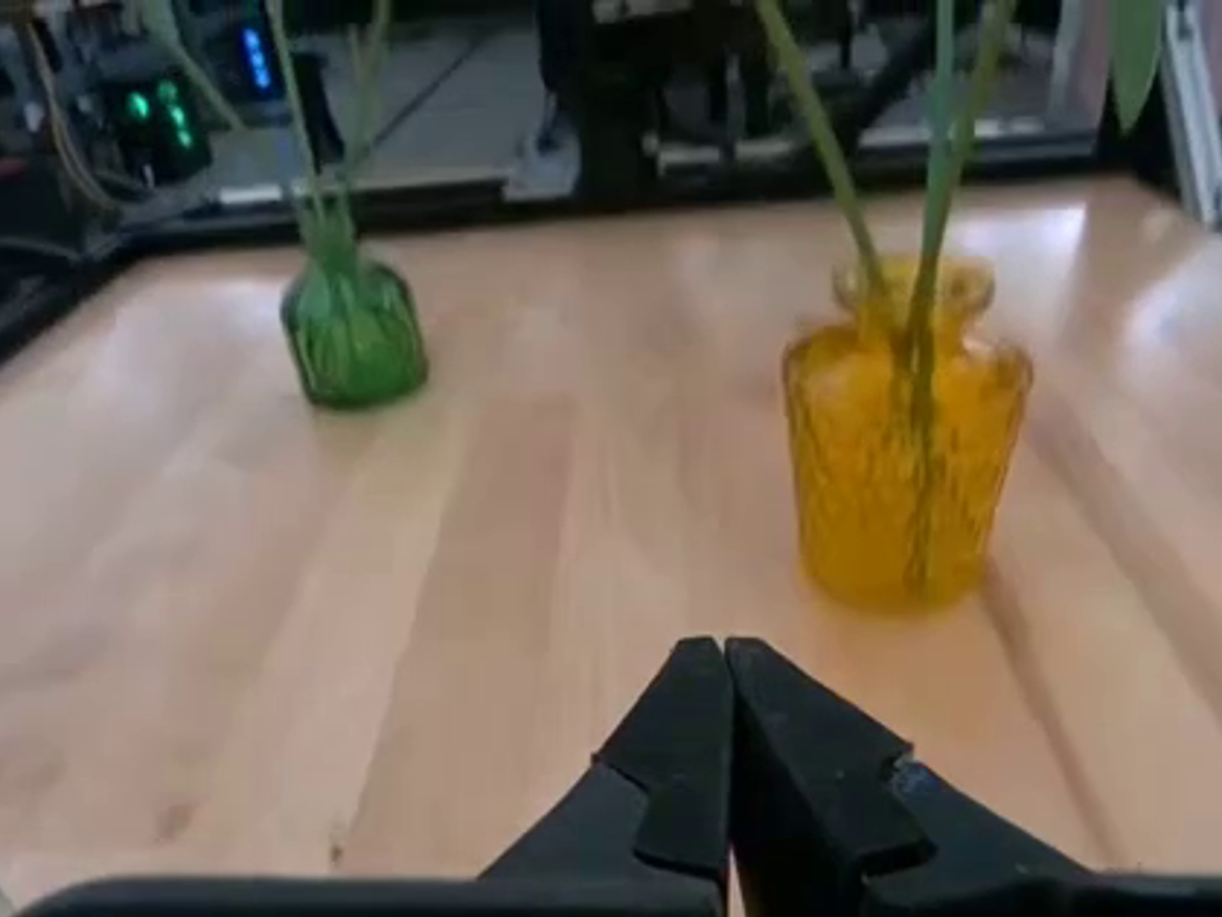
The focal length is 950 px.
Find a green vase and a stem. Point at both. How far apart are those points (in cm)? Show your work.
Green vase: at (350, 318), depth ≈ 44.9 cm
Stem: at (789, 59), depth ≈ 24.5 cm
Offset across the image ≈ 17.7 cm
Depth offset = 44.9 − 24.5 = 20.4 cm
Total distance = √(offset across the image² + depth offset²) = √(17.7² + 20.4²) = 27.0 cm
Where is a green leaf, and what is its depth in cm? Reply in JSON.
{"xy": [1139, 74], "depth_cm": 20.9}
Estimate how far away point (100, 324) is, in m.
0.599
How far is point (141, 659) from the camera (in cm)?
31.8
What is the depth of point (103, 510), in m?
0.402
